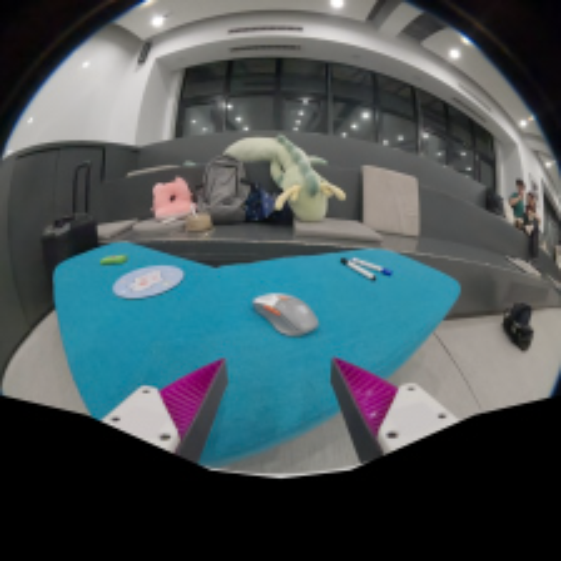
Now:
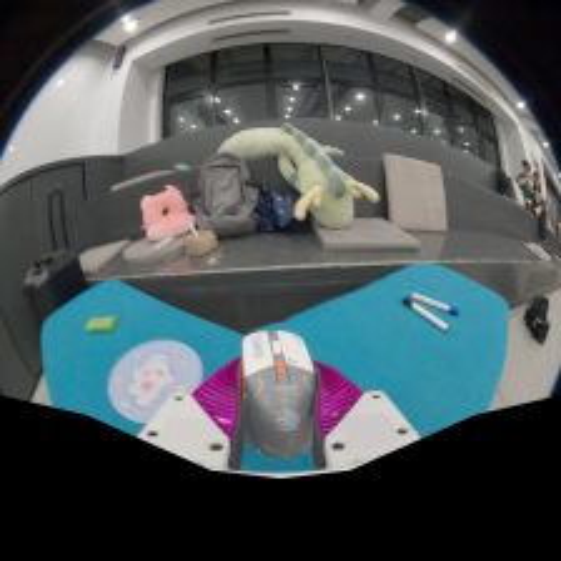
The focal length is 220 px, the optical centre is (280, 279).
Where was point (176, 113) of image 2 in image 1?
[190, 116]
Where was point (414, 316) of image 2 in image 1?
[347, 269]
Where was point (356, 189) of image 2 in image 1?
[328, 190]
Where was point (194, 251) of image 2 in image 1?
[192, 228]
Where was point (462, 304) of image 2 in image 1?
[399, 271]
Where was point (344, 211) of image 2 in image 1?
[317, 208]
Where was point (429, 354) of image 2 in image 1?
[349, 287]
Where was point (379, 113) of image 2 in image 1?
[376, 132]
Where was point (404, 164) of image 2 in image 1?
[381, 174]
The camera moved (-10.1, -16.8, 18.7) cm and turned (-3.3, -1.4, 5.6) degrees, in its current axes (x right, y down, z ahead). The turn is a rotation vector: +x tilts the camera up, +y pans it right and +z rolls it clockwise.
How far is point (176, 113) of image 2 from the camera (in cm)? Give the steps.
In image 1: (190, 116)
Lens distortion: too large to triangulate
Depth ≈ 193.5 cm
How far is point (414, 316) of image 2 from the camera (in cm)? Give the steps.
In image 1: (347, 269)
Lens distortion: too large to triangulate
Depth ≈ 42.9 cm
